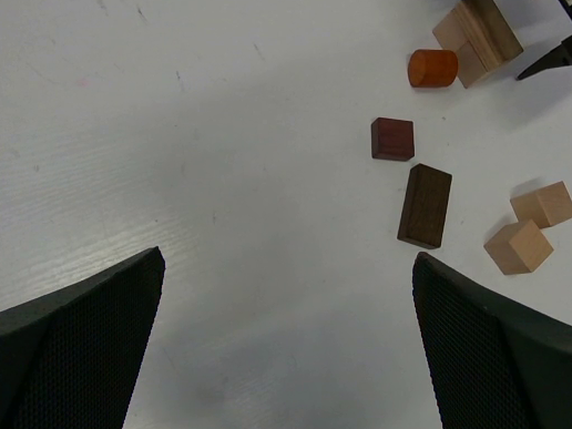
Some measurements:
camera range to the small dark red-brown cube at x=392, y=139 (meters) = 0.33
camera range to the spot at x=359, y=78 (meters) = 0.34
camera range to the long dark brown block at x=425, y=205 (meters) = 0.32
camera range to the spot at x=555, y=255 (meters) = 0.35
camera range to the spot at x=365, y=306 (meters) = 0.31
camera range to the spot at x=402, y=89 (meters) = 0.35
